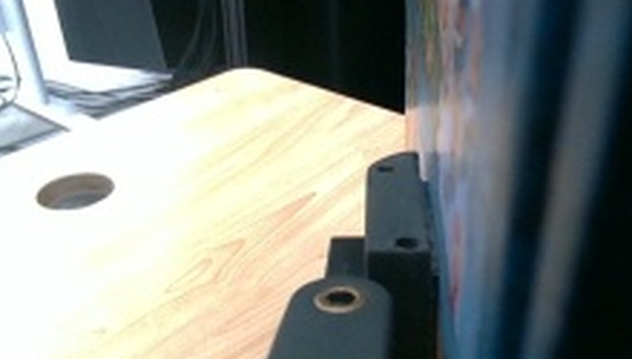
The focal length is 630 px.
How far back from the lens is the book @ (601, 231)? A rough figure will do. Seen from the camera, the book @ (601, 231) lies at a depth of 39 mm.
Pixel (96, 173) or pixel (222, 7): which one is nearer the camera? Of pixel (222, 7) and pixel (96, 173), the one nearer the lens is pixel (96, 173).
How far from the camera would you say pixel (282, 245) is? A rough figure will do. In this image, the depth of pixel (282, 245) is roughly 399 mm.
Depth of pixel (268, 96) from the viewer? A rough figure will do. The distance from the camera to pixel (268, 96) is 602 mm.
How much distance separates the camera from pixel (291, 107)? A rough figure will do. Pixel (291, 107) appears at a camera distance of 580 mm.
